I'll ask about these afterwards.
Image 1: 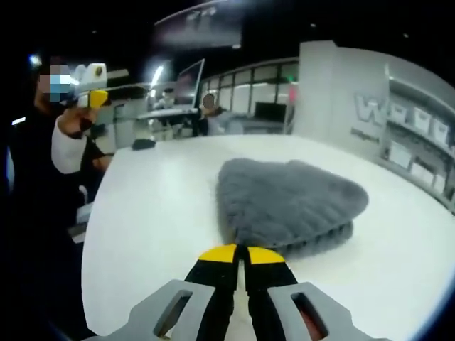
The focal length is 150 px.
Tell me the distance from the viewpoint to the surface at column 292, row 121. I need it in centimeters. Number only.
263

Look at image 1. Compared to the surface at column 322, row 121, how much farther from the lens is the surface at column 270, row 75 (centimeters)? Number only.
131

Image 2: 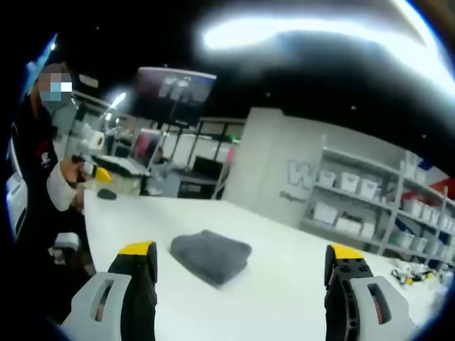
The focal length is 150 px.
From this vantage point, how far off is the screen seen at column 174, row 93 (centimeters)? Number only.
72

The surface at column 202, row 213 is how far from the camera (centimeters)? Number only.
85

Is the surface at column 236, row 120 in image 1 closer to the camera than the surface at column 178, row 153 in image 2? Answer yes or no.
Yes

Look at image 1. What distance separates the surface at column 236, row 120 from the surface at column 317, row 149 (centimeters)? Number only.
177

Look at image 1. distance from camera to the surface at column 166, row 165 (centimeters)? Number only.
34

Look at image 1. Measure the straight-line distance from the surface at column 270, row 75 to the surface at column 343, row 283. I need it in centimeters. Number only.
457

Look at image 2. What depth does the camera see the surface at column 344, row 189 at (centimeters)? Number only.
177

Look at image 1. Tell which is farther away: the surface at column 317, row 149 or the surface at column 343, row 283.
surface at column 317, row 149

